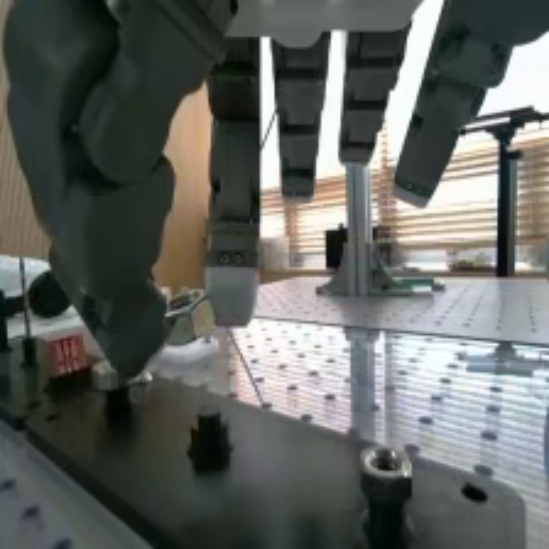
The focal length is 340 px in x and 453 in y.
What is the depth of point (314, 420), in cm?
16.2
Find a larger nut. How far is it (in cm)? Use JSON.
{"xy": [386, 471], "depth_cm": 9.2}
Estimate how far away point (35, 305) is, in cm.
86.5
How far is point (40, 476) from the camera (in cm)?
13.3
